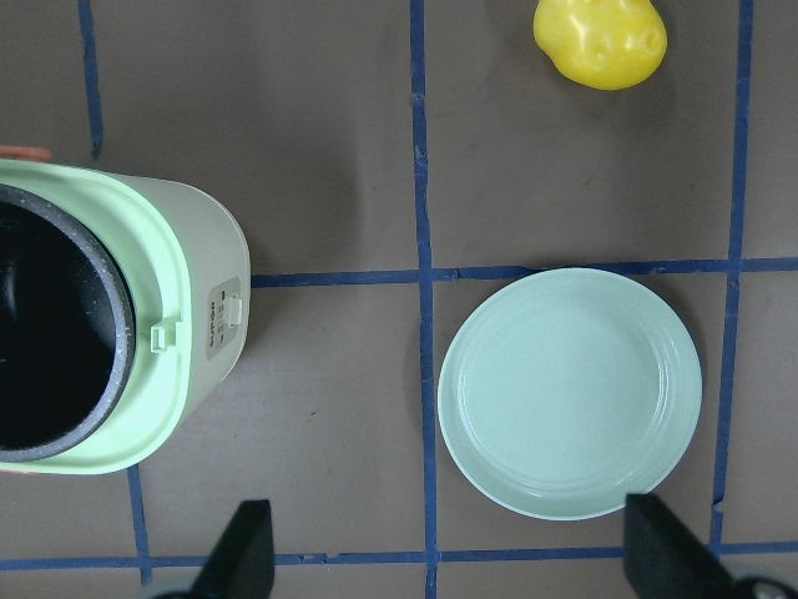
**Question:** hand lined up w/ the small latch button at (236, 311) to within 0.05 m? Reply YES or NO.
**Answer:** NO

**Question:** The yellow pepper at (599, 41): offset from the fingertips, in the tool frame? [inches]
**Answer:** 5 in right, then 8 in up, then 9 in forward

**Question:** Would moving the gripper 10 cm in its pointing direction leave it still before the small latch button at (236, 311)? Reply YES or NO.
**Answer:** YES

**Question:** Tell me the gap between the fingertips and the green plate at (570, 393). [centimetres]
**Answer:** 32 cm

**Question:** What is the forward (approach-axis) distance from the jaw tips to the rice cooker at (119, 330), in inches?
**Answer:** 5 in

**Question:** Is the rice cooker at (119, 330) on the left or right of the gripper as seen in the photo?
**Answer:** left

